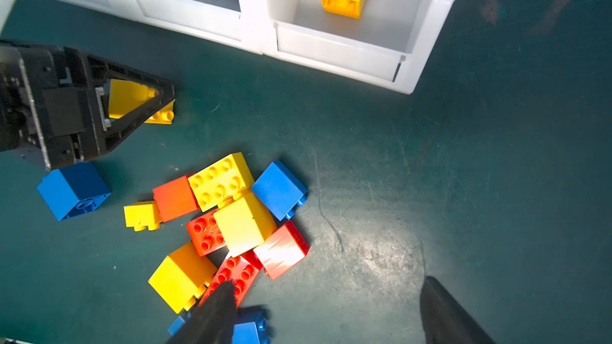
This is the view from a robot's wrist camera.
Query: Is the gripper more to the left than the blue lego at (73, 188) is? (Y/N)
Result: N.
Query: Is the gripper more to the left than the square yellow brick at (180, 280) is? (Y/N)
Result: N.
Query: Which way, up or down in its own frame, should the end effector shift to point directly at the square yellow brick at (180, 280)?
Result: Down.
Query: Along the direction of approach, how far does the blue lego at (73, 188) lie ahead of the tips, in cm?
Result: About 13.8 cm.
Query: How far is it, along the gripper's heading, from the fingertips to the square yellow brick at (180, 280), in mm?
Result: About 94 mm.
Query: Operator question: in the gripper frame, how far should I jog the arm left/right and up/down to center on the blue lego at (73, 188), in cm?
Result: Left: 23.1 cm; down: 4.5 cm.
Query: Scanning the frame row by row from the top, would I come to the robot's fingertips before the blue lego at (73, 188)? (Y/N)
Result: N.
